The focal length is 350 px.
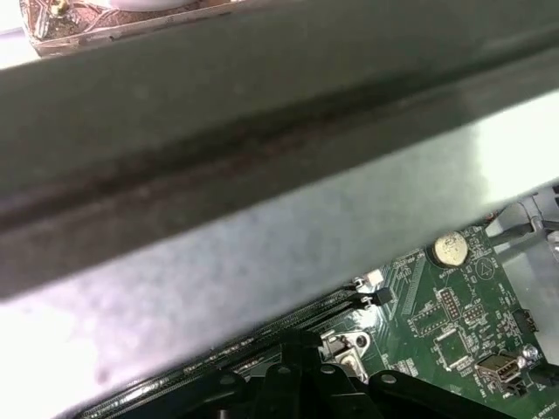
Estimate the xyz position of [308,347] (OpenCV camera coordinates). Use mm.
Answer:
(12, 53, 138)

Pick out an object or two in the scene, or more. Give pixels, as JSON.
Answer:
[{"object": "case wall", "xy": [263, 175]}]

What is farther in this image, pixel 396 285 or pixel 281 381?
pixel 396 285

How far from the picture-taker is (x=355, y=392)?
10.1 centimetres

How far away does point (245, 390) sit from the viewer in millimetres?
106

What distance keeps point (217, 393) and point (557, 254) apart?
0.23 meters

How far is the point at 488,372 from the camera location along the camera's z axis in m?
0.18

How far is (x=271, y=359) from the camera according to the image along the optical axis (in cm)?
16.5

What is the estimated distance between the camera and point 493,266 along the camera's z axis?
0.644 feet

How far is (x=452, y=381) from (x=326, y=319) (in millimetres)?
76

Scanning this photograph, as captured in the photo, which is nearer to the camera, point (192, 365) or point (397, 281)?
point (192, 365)

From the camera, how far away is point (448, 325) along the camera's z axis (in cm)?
18.5

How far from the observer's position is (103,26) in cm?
19.2

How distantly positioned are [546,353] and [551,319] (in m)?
0.03

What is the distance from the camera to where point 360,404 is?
0.09 meters

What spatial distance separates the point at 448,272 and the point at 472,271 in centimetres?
1.6

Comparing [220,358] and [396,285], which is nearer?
[220,358]

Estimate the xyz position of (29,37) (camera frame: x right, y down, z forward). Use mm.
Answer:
(-133, -95, 183)
